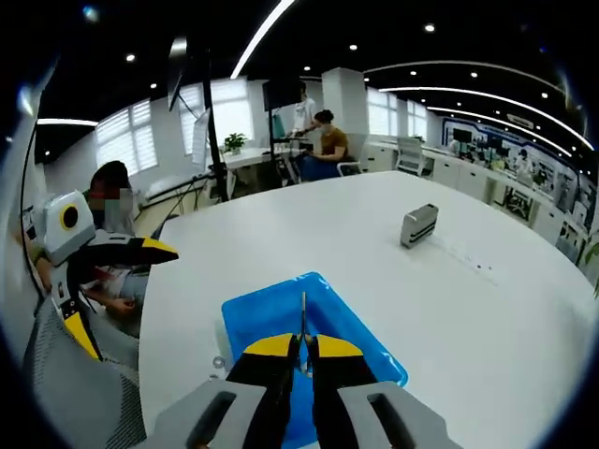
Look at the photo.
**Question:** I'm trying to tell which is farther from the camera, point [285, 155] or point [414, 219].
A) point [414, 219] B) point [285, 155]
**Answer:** B

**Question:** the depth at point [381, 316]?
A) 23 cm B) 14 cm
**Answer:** A

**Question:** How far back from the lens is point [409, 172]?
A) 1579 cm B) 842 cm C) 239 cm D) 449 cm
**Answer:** C

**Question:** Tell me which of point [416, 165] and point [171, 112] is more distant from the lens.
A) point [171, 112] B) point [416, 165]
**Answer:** A

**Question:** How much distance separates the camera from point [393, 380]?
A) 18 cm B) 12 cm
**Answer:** B

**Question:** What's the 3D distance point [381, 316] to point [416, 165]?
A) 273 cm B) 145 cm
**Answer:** A

